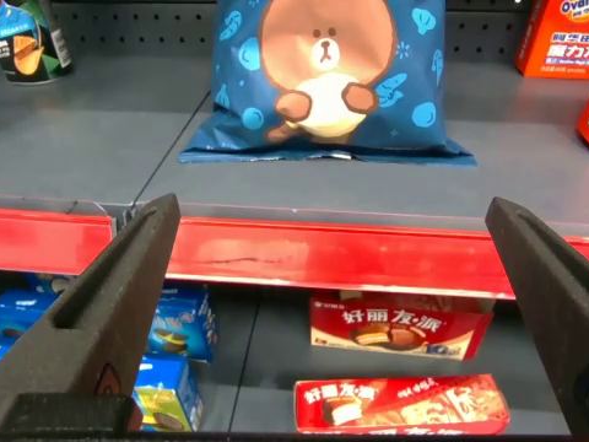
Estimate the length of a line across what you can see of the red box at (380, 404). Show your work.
Actual span ≈ 24.9 cm
Endpoints: (296, 404), (506, 404)
Apparent span = 506 − 296 = 210 px
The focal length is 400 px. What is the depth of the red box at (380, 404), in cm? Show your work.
Distance = focal length × actual span / apparent span = 400 × 24.9 / 210 = 47.4 cm
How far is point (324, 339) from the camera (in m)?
0.633
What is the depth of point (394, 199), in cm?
26.1
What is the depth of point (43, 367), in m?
0.066
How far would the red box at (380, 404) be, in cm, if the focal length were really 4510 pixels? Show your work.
Distance = focal length × actual span / apparent span = 4510 × 24.9 / 210 = 534.8 cm
